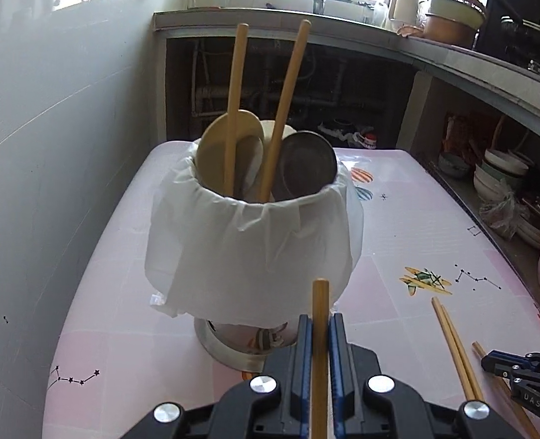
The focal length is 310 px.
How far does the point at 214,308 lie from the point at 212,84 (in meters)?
1.65

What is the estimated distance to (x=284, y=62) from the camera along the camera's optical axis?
134.9 cm

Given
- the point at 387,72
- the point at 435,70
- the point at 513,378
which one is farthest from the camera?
the point at 387,72

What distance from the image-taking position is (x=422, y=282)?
333 millimetres

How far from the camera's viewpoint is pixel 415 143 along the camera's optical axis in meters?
1.01

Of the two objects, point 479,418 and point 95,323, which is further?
point 95,323

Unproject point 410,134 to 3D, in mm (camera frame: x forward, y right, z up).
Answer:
(1021, 506, 326)

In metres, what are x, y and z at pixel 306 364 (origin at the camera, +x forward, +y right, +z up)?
(0.087, 0.010, -0.045)

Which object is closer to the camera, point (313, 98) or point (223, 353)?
point (223, 353)

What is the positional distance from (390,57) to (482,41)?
1.234ft

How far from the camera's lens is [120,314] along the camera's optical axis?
27.4 cm

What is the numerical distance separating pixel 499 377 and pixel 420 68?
103.0 centimetres

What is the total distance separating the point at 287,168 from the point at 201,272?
8.2cm

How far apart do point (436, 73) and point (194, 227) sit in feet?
3.19

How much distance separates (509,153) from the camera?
90.5cm

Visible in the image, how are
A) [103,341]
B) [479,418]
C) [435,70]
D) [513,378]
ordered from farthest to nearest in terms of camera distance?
[435,70], [103,341], [513,378], [479,418]

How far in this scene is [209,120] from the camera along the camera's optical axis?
1.66m

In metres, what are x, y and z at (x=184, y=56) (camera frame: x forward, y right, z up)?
(1.284, -0.428, 0.779)

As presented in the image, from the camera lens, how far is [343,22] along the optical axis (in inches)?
37.67

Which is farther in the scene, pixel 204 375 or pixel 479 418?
pixel 204 375

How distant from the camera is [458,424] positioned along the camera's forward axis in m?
0.05

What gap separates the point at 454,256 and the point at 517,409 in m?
0.24

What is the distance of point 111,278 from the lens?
1.023ft
